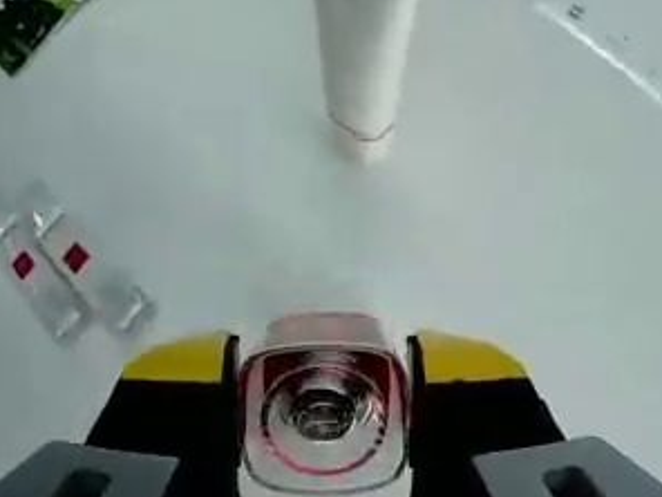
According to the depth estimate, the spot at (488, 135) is 293 mm from the camera.
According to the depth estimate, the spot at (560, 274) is 267 mm from the camera.
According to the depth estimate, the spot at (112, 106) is 311 mm from the camera.
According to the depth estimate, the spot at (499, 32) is 316 mm from the camera.
